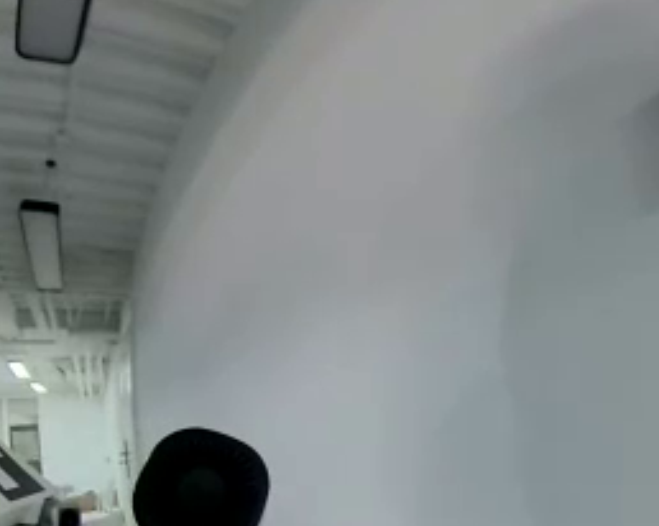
Is the separation between the spot at pixel (x=113, y=310) and the camera under 6000 millimeters?
=> yes
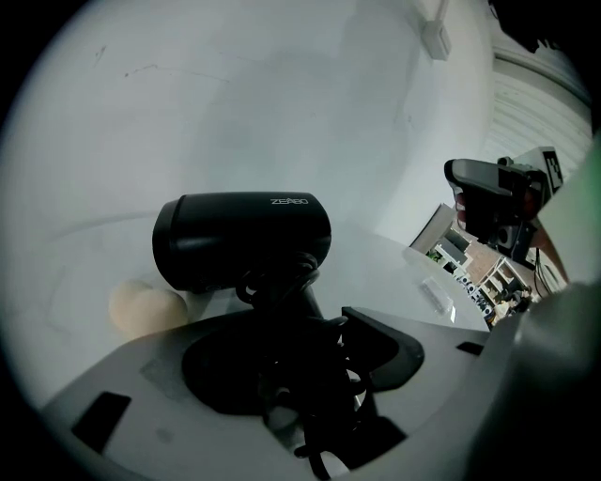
Is the separation between the spot at pixel (x=195, y=134) and the camera under 280 millimeters?
=> yes
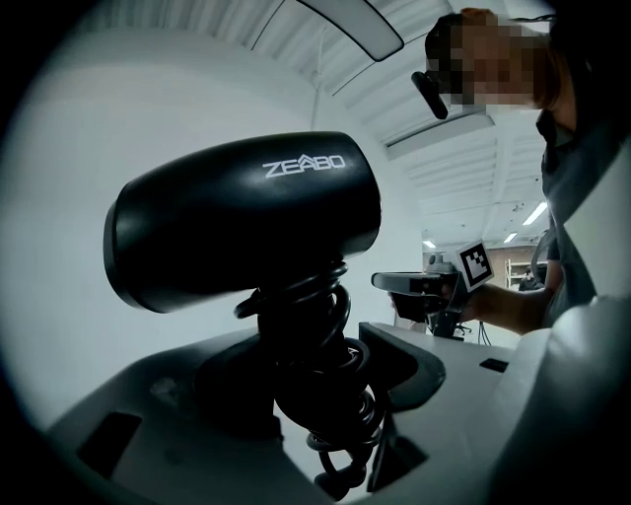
Is the separation between the spot at pixel (x=419, y=228) and the camera under 1000 millimeters?
=> no
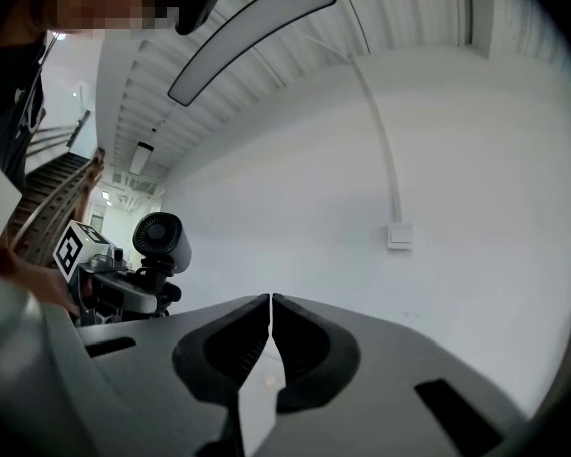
Is the separation between the switch at (x=399, y=234) and the camera under 800 millimeters?
=> yes
